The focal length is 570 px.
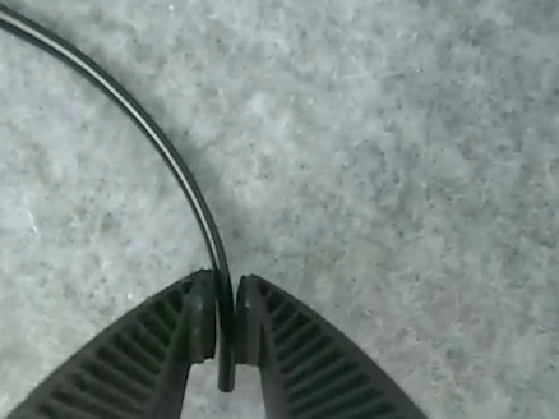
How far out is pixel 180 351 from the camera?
0.10 m

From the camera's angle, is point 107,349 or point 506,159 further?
point 506,159

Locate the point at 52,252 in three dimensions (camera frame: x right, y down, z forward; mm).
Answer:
(-48, 9, 122)

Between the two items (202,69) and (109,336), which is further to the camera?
(202,69)

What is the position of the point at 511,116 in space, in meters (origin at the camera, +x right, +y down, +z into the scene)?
(0.053, -0.021, 0.133)

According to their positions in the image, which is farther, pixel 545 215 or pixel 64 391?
pixel 545 215

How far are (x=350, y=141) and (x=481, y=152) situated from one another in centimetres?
3.1

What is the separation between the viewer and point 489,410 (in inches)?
5.66

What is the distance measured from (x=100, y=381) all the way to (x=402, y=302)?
0.07 meters

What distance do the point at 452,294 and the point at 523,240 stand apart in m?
0.02

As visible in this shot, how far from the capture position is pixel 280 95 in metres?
0.12

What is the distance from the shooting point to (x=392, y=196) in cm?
13.2

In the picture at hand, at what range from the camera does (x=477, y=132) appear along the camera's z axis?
5.22 inches

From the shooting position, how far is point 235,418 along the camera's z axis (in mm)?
134

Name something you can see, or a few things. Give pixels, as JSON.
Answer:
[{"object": "black cable", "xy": [169, 157]}]

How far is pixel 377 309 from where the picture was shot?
136mm

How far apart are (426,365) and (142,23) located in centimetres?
10.1

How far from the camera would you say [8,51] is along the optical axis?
115mm
